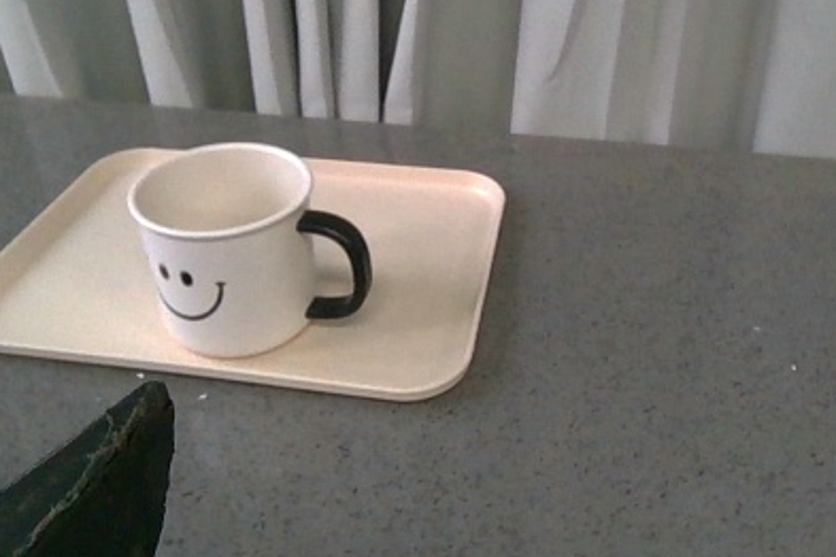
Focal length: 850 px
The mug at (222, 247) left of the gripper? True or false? True.
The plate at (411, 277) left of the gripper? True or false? True.
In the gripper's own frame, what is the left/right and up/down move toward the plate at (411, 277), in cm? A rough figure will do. Shift 4 centimetres left and 22 centimetres down.
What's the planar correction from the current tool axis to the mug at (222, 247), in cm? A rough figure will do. Move the gripper 12 centimetres left and 15 centimetres down.
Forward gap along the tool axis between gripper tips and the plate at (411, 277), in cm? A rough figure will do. About 36 centimetres, forward only.
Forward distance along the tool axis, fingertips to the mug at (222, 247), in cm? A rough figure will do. Around 27 centimetres forward.
